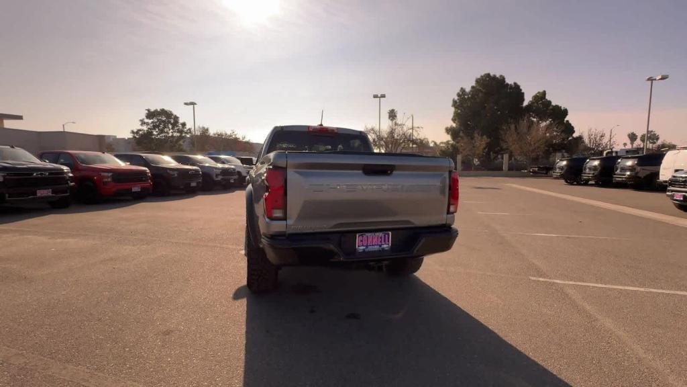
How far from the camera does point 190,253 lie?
16.8ft

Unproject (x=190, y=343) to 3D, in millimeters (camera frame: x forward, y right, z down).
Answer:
(2674, -1234, 1207)

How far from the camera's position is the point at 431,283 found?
4129 millimetres

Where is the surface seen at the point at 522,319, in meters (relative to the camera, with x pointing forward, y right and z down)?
(3.18, 1.71, 1.20)

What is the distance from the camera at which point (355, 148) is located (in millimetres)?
4930

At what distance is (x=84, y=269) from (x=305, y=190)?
360 cm

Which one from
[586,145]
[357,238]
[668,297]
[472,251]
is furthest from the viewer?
[586,145]

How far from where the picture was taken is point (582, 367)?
95.4 inches

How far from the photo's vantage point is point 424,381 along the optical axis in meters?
2.25

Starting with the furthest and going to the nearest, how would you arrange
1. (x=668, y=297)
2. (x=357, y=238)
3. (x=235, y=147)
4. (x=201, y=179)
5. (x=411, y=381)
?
(x=235, y=147), (x=201, y=179), (x=668, y=297), (x=357, y=238), (x=411, y=381)

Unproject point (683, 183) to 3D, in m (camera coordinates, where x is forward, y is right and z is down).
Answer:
(8.70, 8.89, -0.25)

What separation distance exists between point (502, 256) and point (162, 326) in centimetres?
470

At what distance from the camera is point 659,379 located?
2287mm

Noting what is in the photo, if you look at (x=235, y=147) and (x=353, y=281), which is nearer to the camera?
(x=353, y=281)

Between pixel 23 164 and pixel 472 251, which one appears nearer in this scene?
pixel 472 251

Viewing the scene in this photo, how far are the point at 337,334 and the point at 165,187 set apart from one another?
11961 millimetres

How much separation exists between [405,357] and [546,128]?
128ft

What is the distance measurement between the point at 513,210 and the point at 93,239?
411 inches

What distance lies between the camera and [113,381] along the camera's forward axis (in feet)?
7.25

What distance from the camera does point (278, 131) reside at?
15.4 ft

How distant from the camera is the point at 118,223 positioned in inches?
289

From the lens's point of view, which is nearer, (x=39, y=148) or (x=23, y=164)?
(x=23, y=164)

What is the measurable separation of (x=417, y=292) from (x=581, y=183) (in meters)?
22.1
